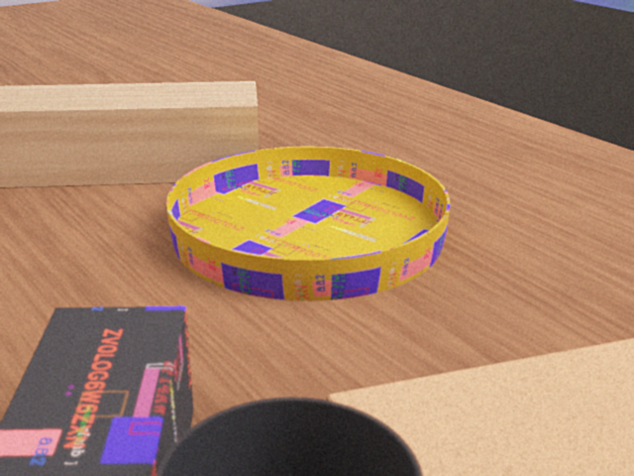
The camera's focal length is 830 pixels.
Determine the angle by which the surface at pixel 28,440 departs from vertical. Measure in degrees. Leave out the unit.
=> 90
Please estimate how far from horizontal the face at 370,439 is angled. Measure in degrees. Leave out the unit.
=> 85
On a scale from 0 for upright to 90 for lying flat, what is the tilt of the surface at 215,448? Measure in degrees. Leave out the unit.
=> 6
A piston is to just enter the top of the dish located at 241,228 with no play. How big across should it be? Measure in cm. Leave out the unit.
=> 14.0
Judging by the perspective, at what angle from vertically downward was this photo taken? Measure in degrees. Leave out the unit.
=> 64
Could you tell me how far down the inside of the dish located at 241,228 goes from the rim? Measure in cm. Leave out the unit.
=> 1.7
